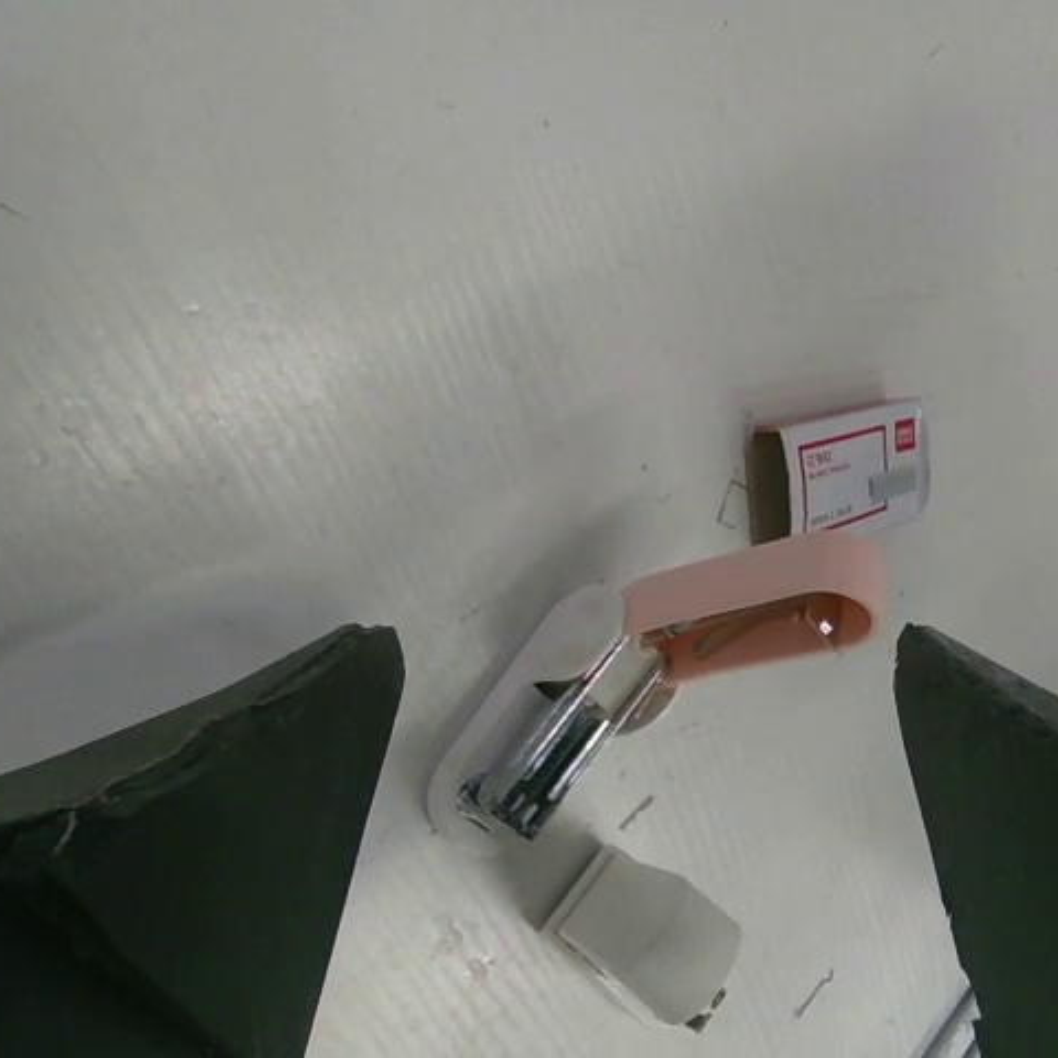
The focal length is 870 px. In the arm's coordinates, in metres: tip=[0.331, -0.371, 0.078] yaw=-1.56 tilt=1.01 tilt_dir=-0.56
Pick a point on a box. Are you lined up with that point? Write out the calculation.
Box: at (843, 468)
Going straight down, the gripper lands at: (472, 601)
Offset right in the picture ≈ 0.111 m
Offset up in the picture ≈ 0.031 m
Picture right, in the arm's axes = (cos(yaw), sin(yaw)) = (cos(-1.56), sin(-1.56)) = (0.011, -1.000)
Picture up, in the arm's axes = (-sin(yaw), cos(yaw)) = (1.000, 0.011)
Move = offset right × picture right + offset up × picture up = 0.111 × (0.011, -1.000) + 0.031 × (1.000, 0.011) = (0.032, -0.111) m
Target = tip + move = (0.331, -0.371) + (0.032, -0.111) = (0.363, -0.482) m
Length of the move = √(0.032² + (-0.111)²) = 0.116 m
Lined up (within 0.02 m)? 0.116 ≥ 0.02, so no
